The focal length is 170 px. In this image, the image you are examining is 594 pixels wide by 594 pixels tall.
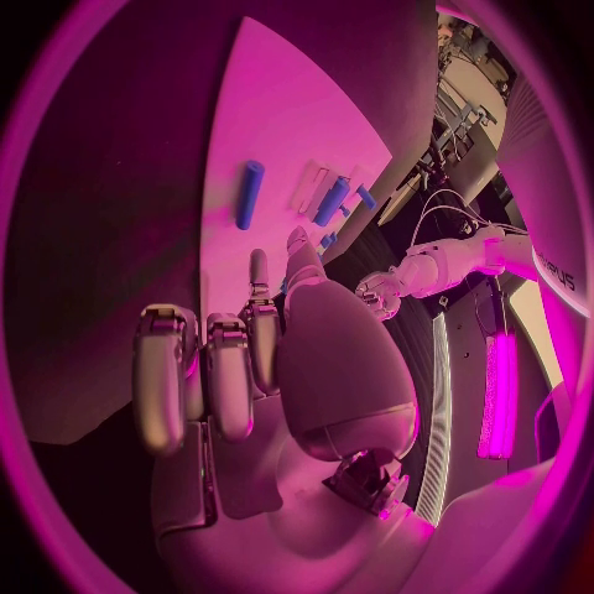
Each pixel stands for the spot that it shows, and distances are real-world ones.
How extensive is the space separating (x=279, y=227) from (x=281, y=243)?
4.0cm

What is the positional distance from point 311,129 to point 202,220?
0.376ft

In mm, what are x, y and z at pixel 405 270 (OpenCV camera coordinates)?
(273, -51, 346)

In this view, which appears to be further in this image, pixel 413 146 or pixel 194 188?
pixel 413 146

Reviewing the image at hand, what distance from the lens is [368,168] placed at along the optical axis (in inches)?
10.00

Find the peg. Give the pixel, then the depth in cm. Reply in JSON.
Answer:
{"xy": [251, 196], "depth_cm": 11.7}

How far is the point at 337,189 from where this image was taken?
7.25 inches

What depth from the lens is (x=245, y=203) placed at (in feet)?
0.396

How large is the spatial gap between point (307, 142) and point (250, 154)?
0.198ft

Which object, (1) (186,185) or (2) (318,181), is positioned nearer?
(1) (186,185)

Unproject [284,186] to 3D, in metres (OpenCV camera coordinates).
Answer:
(-0.008, -0.091, 0.157)

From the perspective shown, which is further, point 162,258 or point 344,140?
point 344,140

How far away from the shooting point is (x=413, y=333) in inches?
71.47

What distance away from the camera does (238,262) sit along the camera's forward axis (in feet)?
0.670

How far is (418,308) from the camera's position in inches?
90.84

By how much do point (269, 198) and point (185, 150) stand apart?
9.5 centimetres

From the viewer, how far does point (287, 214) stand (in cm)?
20.3

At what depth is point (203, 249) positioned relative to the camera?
14.2cm
